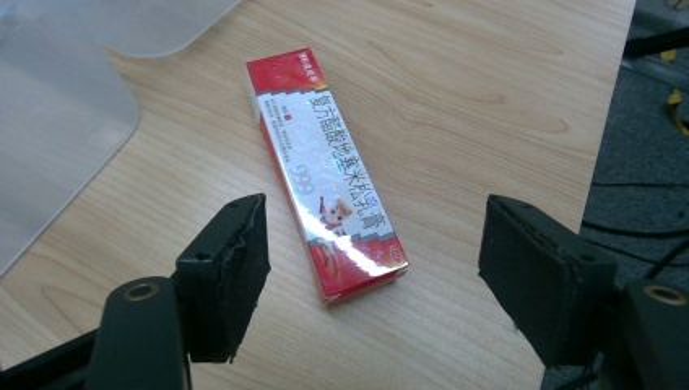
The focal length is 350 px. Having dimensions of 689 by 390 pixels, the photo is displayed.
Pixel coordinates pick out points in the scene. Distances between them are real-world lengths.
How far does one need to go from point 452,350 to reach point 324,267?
0.075 meters

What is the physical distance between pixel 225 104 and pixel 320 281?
13.0 cm

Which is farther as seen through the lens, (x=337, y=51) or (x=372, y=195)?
(x=337, y=51)

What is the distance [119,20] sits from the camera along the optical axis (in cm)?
24.1

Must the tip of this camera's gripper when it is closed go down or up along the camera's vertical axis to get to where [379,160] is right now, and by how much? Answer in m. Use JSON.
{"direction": "up", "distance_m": 0.029}

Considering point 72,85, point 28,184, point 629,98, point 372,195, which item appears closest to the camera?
point 372,195

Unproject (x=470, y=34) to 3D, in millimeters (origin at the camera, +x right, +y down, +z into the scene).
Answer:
(91, -115, 250)

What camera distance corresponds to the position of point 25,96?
0.213 metres

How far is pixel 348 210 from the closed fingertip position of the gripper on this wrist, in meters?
0.052

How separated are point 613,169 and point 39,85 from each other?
1233 mm

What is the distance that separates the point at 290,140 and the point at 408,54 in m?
0.116

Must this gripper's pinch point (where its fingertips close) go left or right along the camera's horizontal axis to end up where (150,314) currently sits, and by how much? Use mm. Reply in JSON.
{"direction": "left", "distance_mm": 43}

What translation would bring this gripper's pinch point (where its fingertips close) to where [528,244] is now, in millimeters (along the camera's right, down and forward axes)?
(33, 3, -32)

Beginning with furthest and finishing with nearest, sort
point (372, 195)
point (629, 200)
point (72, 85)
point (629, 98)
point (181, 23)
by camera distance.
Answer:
point (629, 98), point (629, 200), point (181, 23), point (72, 85), point (372, 195)

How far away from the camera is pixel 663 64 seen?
1.161 metres

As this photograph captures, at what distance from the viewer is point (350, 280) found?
0.152m

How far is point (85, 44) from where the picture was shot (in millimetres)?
231

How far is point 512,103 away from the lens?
0.744 ft

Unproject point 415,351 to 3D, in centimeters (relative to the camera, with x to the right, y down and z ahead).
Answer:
(3.4, 7.3, 16.6)

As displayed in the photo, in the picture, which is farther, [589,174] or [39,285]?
[589,174]

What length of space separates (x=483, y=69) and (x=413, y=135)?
7.6cm

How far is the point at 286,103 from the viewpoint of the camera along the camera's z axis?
18.8 centimetres

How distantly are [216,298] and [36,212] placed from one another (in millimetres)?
178

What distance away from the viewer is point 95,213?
18.6cm

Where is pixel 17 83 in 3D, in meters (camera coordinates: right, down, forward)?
(-0.201, -0.069, 0.216)

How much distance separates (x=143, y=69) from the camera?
0.226m
